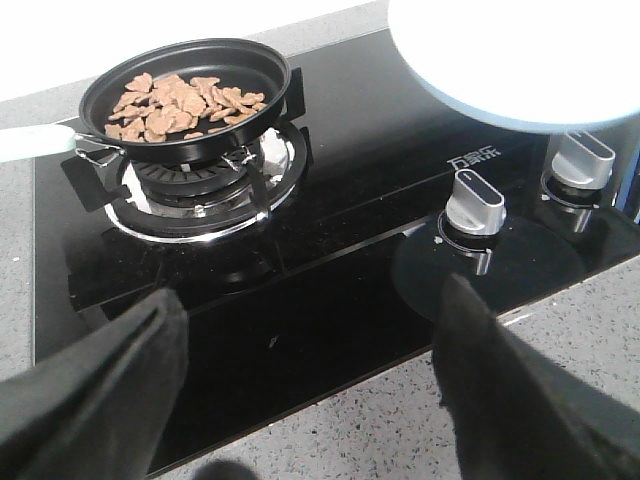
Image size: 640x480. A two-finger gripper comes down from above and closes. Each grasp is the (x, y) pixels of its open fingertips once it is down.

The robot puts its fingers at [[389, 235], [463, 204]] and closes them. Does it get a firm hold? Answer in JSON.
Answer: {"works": false, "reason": "finger_hits_object"}

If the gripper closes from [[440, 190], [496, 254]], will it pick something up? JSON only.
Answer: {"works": true}

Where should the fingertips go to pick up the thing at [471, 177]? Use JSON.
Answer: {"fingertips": [[447, 193], [502, 244]]}

